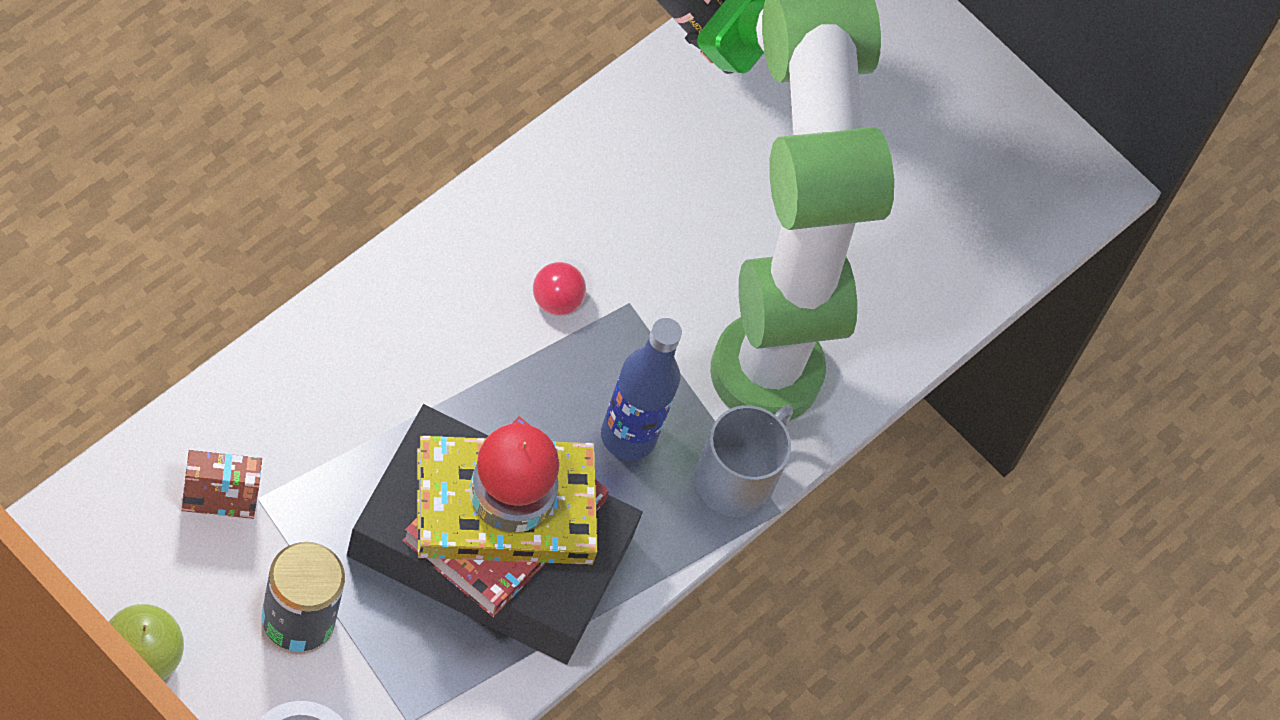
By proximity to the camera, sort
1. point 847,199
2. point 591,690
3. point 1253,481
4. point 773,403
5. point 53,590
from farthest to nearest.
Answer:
point 1253,481 → point 591,690 → point 773,403 → point 847,199 → point 53,590

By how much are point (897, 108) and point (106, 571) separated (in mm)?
1040

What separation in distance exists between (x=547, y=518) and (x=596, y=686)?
34.79 inches

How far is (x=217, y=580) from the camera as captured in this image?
361.5 cm

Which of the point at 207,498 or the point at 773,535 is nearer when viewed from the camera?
the point at 207,498

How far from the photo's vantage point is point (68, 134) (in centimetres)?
465.1

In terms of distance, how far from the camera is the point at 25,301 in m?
4.53

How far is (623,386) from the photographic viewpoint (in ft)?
11.95

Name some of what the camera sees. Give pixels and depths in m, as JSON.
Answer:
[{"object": "box", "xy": [221, 484], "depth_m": 3.584}, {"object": "book", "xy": [478, 539], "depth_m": 3.545}]

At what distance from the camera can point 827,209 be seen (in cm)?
348.5

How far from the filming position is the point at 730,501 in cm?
371.1

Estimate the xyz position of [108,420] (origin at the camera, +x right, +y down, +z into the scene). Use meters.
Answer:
(-0.659, 0.075, 4.473)

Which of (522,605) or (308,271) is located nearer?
(522,605)

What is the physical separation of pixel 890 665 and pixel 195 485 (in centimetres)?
120.7

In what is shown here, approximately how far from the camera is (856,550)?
4.56 metres

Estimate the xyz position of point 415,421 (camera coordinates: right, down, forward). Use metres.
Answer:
(-0.227, 0.062, 3.657)

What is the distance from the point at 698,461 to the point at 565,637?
0.27m

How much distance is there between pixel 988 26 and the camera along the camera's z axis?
160.60 inches
